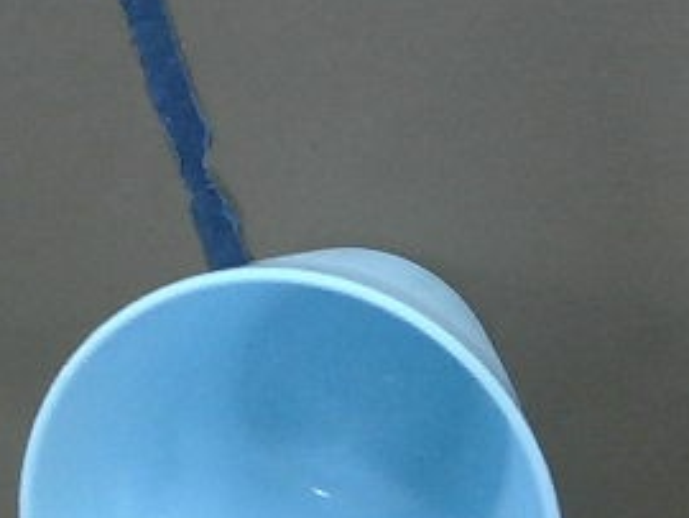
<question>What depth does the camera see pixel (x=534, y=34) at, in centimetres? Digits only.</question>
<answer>22.8</answer>
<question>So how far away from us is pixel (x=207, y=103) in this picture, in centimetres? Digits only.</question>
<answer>24.1</answer>
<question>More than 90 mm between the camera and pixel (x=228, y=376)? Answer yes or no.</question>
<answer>Yes</answer>
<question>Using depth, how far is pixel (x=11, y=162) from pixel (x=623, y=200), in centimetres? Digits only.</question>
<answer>12.7</answer>
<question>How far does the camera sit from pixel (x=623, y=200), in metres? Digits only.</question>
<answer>0.231</answer>
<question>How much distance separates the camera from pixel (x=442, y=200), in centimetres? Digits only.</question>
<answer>23.7</answer>
